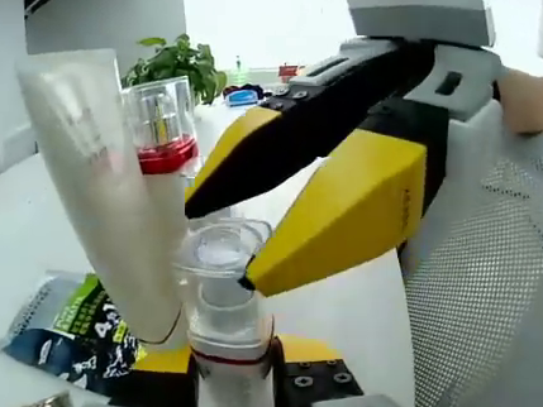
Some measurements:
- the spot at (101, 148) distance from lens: 0.087 m
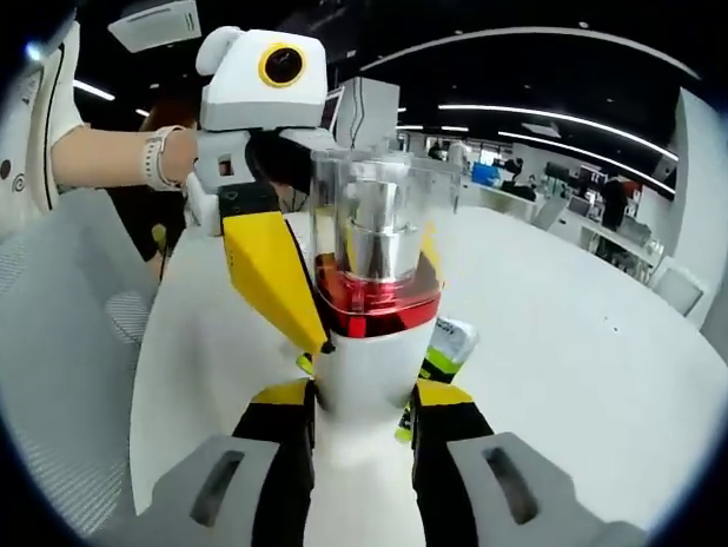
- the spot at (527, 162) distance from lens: 4.200 m
